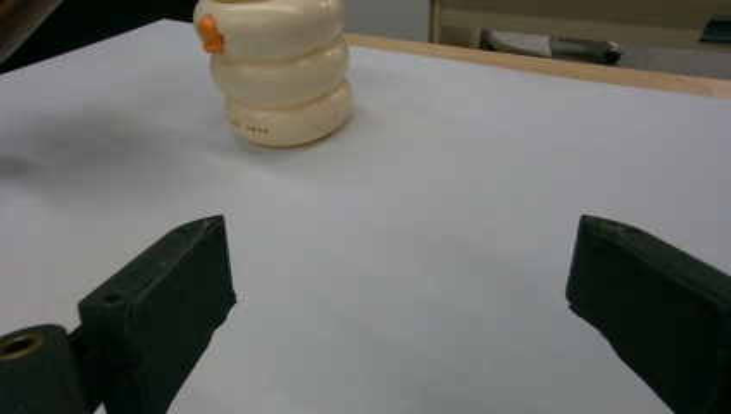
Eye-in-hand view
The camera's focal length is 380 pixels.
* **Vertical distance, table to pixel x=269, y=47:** 7.6 cm
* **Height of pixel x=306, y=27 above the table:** 8.3 cm
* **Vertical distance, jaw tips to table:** 7.1 cm
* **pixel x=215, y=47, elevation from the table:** 7.9 cm
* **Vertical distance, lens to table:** 15.1 cm
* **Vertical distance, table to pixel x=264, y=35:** 8.3 cm
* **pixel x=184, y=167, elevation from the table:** 0.0 cm
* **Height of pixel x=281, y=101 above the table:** 3.9 cm
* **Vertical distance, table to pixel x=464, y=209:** 0.0 cm
